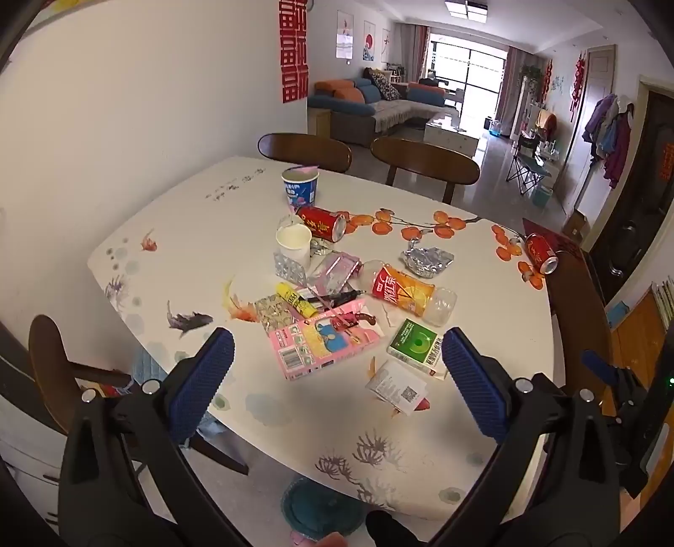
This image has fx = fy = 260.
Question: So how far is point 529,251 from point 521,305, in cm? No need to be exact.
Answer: 21 cm

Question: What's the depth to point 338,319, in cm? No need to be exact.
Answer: 43 cm

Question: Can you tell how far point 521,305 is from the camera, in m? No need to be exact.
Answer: 0.48 m

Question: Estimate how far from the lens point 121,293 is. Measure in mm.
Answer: 471 mm

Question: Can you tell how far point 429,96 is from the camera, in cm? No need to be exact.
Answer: 416 cm

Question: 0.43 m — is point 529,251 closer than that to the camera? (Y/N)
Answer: N

